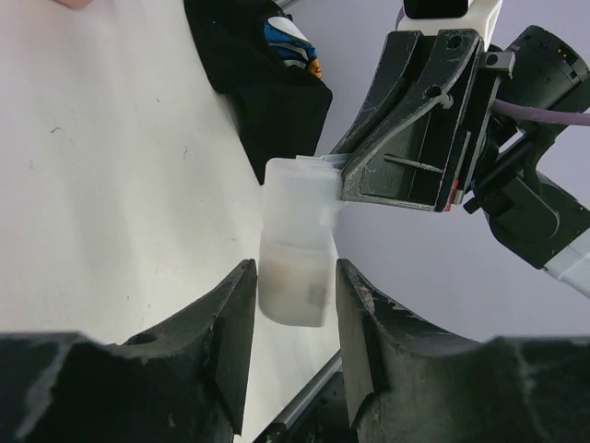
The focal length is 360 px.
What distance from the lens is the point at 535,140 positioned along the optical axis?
0.845 feet

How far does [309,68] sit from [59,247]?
46.5 centimetres

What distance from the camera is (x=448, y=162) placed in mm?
205

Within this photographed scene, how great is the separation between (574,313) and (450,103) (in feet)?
1.98

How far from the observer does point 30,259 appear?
22.7cm

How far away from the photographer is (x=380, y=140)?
17.2 centimetres

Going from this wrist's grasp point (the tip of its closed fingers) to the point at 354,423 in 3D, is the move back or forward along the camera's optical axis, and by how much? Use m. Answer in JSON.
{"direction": "back", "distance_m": 0.053}

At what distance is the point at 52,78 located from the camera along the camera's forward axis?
0.27 meters

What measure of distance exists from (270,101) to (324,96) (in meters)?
0.12

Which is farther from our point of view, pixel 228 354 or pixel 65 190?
pixel 65 190

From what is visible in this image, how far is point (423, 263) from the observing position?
70.6 centimetres

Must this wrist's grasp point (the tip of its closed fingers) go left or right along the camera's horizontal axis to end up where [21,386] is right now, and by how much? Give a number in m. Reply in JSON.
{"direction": "left", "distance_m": 0.022}

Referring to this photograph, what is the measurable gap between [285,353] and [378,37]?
0.62m

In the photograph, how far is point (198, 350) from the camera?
6.6 centimetres

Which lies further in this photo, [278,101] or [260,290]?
[278,101]

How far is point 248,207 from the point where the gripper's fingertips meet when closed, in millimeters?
329

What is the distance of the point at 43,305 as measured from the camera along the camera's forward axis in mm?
226

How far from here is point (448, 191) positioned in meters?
0.20

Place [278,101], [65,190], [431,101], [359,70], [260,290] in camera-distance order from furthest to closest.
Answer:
[359,70] → [278,101] → [65,190] → [431,101] → [260,290]

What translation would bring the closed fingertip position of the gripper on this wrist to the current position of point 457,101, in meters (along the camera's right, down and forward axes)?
(0.090, -0.086, 0.049)

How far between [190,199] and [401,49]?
253 mm

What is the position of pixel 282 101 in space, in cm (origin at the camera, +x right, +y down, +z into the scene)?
(-2.5, -16.4, 49.7)

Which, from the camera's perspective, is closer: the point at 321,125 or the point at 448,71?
the point at 448,71

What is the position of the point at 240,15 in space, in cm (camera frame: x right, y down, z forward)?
(-8.4, -28.4, 49.3)

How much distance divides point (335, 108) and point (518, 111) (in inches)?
22.18

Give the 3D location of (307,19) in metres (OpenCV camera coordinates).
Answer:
(0.015, -0.439, 0.781)

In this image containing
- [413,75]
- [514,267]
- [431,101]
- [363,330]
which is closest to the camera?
[363,330]
